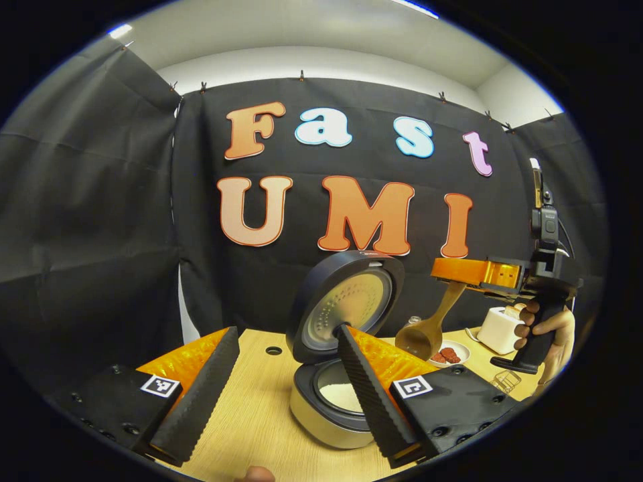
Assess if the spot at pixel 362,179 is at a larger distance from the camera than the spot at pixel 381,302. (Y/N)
Y

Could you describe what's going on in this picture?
A fisheye view shows a light wooden table with a small rice cooker whose lid is up, in front of black cloth decorated with letters spelling "Fast UMI". On the right, a hand holds a second gripper device that is gripping a wooden spoon near a small dish of reddish food. Two black and orange gripper jaws reach in from the bottom of the view.

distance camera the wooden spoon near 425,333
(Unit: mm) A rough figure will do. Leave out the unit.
248

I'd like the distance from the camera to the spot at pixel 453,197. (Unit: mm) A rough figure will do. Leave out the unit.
768

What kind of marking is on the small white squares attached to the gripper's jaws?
They carry black-and-white square marker patterns, a bit like simple QR codes.

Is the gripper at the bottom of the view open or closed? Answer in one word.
Open

